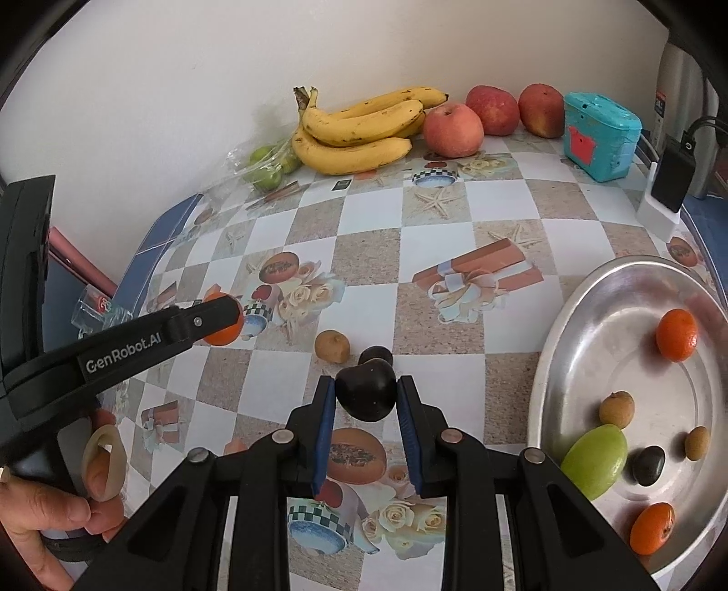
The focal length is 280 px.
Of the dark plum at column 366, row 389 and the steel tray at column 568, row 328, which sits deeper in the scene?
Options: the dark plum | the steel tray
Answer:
the steel tray
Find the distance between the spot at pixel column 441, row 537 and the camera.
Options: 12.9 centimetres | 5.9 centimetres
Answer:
12.9 centimetres
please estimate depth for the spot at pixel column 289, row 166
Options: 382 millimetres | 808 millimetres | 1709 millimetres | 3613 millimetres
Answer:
382 millimetres
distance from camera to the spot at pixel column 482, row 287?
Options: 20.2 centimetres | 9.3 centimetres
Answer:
20.2 centimetres
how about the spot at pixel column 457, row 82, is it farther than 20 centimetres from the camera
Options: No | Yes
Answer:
Yes
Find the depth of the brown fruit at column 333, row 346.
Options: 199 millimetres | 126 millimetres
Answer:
199 millimetres
